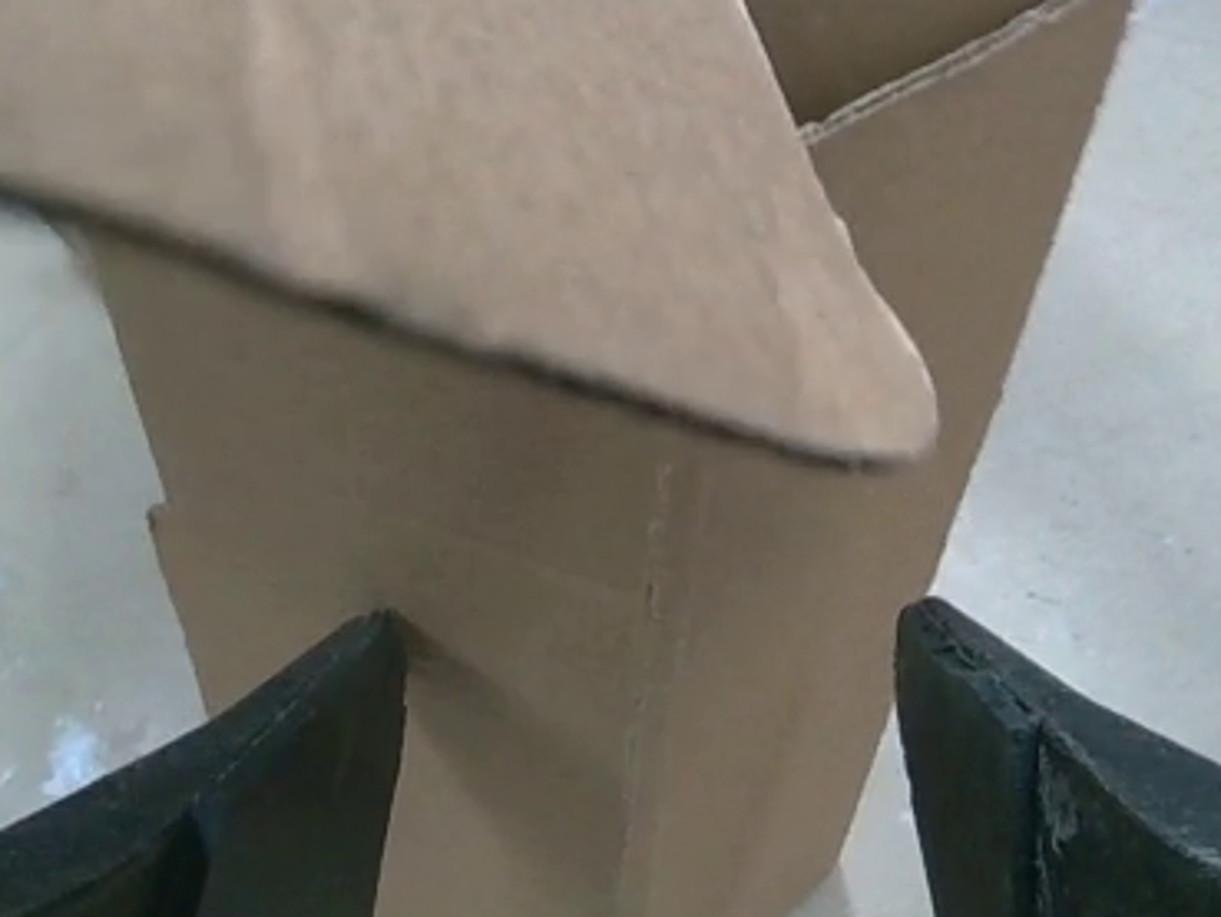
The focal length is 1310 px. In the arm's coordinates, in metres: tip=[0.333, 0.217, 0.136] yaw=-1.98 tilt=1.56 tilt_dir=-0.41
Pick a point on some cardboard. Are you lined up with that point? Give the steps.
Cardboard: at (653, 610)
Where the gripper would land, going straight down: (631, 618)
Offset right in the picture: about 0.004 m
Offset up in the picture: about -0.008 m
Picture right, in the arm's axes = (cos(yaw), sin(yaw)) = (cos(-1.98), sin(-1.98)) = (-0.398, -0.917)
Picture up, in the arm's axes = (-sin(yaw), cos(yaw)) = (0.917, -0.398)
Move = offset right * picture right + offset up * picture up = 0.004 * (-0.398, -0.917) + (-0.008) * (0.917, -0.398) = (-0.009, 0.000) m
Goal = tip + move = (0.333, 0.217) + (-0.009, 0.000) = (0.324, 0.217) m
Distance to move = sqrt((-0.009)^2 + 0.000^2) = 0.009 m
Lined up (within 0.02 m)? 0.009 < 0.02, so yes
